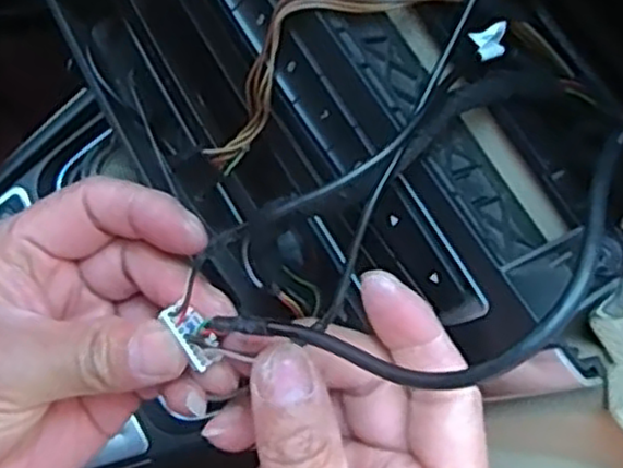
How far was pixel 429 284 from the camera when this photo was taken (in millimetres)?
245

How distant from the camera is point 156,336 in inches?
9.38

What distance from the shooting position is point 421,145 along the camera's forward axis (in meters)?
0.23

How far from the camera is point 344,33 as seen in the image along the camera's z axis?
25.4 cm

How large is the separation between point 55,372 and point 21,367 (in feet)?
0.03

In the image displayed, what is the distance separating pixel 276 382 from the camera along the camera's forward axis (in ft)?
0.72

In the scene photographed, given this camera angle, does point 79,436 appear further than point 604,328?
Yes

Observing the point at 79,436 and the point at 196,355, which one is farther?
the point at 79,436

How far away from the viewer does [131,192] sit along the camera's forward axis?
24.7cm

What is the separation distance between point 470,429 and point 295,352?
0.189 ft

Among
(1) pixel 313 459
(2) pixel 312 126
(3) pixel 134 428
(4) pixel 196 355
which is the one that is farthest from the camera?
(3) pixel 134 428

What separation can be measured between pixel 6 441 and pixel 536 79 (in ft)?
0.66

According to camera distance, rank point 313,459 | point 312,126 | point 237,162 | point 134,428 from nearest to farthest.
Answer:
point 313,459 → point 312,126 → point 237,162 → point 134,428

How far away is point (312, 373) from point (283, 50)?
10.9 cm

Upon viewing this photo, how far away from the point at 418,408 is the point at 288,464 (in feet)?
0.16

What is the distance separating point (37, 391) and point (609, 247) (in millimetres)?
172

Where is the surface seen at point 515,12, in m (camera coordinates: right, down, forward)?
(0.070, -0.076, 0.269)

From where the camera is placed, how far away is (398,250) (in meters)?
0.25

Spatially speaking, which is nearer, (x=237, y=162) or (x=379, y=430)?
(x=379, y=430)

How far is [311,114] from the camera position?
26.2 cm

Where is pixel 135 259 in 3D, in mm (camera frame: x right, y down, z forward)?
(-58, 8, 258)

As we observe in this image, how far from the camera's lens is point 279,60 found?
263mm

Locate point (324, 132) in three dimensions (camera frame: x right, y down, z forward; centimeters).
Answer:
(0.4, -3.4, 26.0)
